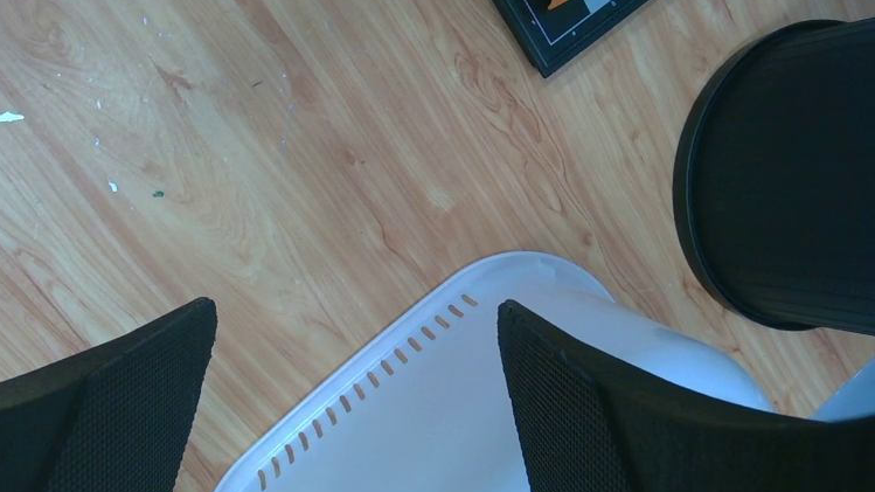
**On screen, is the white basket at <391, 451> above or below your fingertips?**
below

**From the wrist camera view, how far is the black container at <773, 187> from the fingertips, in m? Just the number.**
0.317

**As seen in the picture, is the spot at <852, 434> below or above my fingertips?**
below

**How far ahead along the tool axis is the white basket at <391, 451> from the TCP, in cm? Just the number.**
0.7

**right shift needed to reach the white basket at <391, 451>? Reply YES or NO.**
YES

